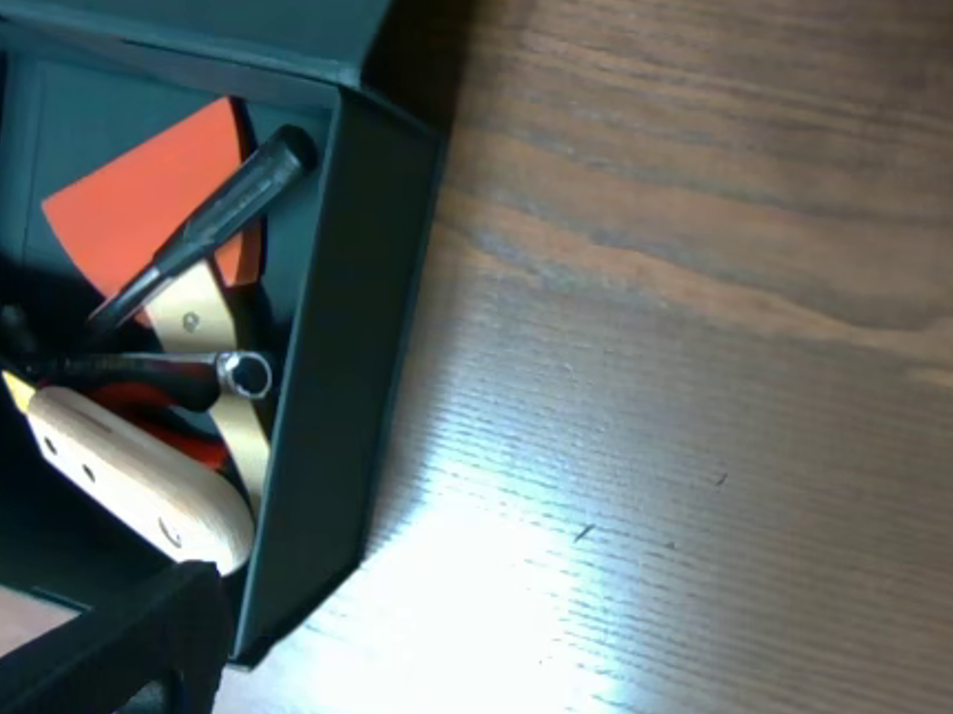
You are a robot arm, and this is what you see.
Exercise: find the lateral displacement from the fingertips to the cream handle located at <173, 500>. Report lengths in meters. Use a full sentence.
The lateral move that lines the hand up with the cream handle located at <173, 500> is 0.119 meters to the left.
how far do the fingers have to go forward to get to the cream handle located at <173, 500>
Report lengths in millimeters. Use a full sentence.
The approach depth from the fingertips to the cream handle located at <173, 500> is about 107 millimeters.
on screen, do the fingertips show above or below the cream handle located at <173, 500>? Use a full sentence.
In the camera image, the fingertips are below the cream handle located at <173, 500>.
